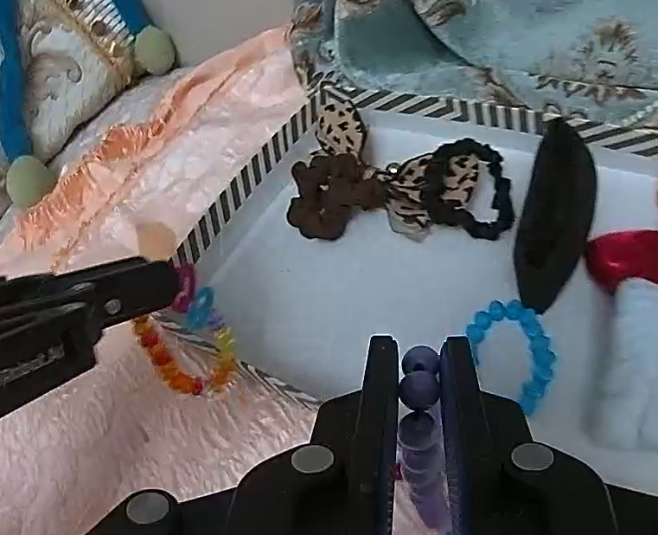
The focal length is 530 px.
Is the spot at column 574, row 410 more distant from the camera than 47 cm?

No

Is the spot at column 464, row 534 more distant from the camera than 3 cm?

Yes

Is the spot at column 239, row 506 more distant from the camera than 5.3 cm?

Yes

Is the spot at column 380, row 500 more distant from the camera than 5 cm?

Yes

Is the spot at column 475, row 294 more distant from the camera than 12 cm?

Yes

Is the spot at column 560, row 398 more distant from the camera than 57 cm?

No

